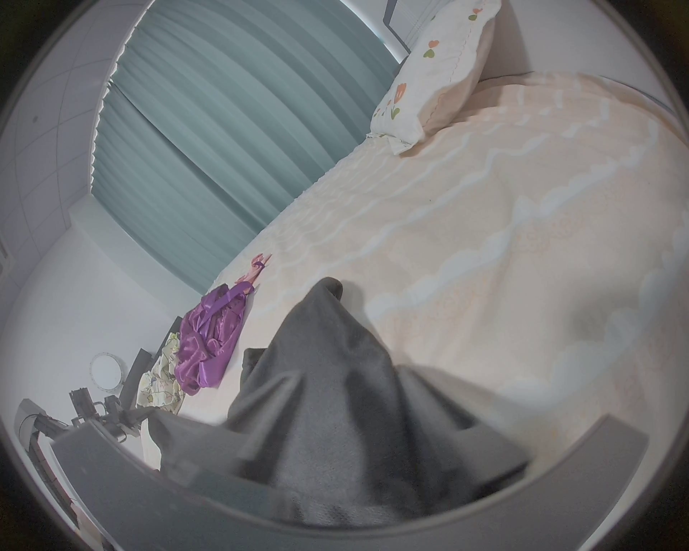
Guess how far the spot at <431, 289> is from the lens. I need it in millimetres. 102
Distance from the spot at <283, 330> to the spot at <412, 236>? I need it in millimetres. 144
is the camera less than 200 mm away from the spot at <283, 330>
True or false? true
